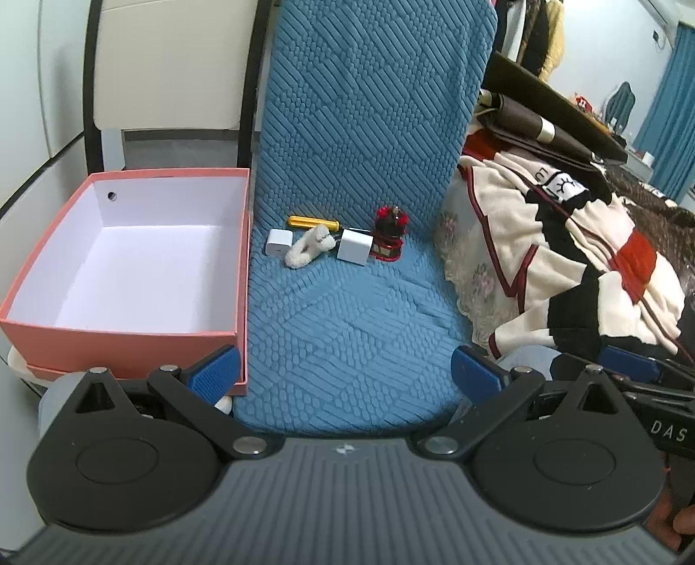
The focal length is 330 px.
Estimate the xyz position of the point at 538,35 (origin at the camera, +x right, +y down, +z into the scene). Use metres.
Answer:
(0.903, -1.133, 1.043)

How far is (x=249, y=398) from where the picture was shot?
350 mm

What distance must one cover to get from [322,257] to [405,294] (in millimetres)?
153

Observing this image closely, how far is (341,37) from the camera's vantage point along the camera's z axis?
0.404 meters

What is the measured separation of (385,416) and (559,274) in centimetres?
30.2

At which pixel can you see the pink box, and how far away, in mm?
[126, 337], 249 mm

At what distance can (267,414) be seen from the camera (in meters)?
0.340

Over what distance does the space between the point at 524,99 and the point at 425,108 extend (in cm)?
29.2

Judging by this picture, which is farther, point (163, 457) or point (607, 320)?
point (607, 320)

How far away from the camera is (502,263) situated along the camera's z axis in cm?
46.2

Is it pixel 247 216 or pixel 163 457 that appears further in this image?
pixel 247 216

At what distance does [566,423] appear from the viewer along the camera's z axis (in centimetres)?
5.8

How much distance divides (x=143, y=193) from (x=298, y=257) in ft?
1.004

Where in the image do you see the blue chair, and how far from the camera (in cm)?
[348, 313], 48.4 cm

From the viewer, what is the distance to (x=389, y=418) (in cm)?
36.7

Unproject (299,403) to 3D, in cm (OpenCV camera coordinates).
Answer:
(-5.9, 15.3, 36.1)

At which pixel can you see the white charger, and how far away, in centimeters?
(355, 251), 55.4 centimeters

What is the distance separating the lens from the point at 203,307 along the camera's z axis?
43.0 cm

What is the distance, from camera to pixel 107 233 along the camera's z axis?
48.7 cm

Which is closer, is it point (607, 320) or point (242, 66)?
point (607, 320)
